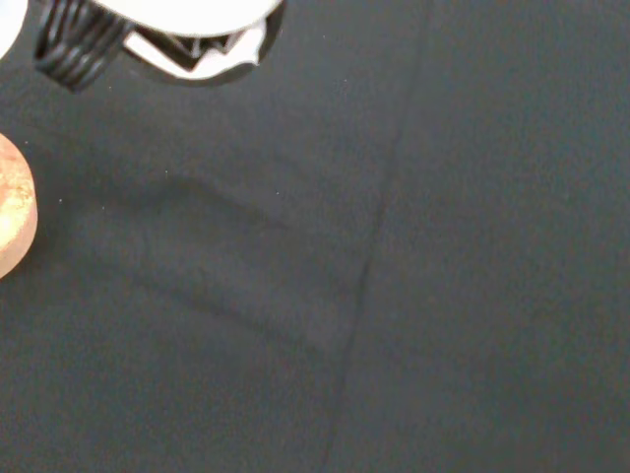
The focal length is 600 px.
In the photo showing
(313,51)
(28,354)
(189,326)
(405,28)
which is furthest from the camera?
(405,28)

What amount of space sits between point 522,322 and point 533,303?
0.058 ft

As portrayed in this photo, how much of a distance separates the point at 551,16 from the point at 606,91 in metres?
0.080

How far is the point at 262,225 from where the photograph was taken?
0.342 metres

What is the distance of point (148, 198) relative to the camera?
324mm

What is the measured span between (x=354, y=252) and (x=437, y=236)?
6.1 cm

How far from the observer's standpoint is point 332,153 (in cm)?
38.0

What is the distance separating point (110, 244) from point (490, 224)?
0.795 ft

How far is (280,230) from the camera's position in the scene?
345 mm

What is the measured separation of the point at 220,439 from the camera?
0.952 ft

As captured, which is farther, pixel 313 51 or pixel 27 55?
pixel 313 51

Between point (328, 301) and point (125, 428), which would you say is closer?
point (125, 428)

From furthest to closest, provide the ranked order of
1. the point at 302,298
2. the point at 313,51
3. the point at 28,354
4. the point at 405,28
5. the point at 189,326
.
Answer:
the point at 405,28 → the point at 313,51 → the point at 302,298 → the point at 189,326 → the point at 28,354

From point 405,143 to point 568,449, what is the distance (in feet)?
0.703

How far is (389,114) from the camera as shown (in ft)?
1.344

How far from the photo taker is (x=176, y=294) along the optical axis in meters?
0.310

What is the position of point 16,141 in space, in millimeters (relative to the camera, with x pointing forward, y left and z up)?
(310, 154, 49)

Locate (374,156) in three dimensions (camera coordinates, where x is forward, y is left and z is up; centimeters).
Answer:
(39.1, -3.7, 5.3)

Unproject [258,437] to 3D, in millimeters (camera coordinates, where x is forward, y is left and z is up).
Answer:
(297, 29, -98)

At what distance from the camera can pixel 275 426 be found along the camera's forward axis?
0.302 metres

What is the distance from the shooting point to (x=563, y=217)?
1.420 ft

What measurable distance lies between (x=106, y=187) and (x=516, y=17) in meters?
0.366

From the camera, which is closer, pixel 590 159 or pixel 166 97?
pixel 166 97
